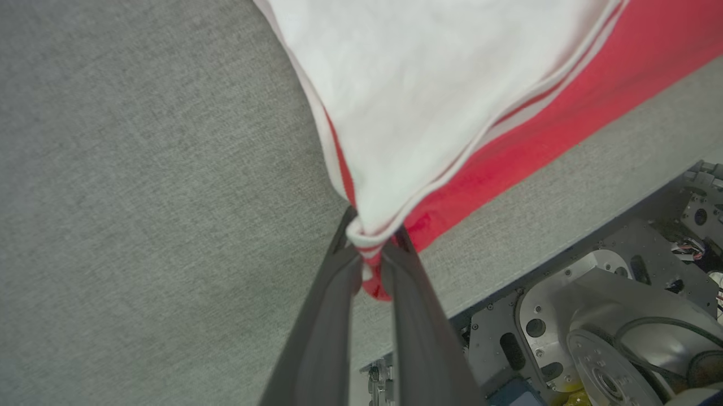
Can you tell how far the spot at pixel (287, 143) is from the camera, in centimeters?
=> I'd estimate 11.7 cm.
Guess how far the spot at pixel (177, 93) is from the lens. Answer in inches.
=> Close to 4.3 in.
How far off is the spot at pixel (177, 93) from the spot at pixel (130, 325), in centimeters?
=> Roughly 10.9 cm.
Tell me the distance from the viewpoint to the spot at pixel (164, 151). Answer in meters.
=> Its depth is about 0.113 m.
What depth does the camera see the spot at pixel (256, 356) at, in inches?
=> The camera is 5.3 in from the spot at pixel (256, 356).
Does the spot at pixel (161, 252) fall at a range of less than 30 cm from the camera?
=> yes
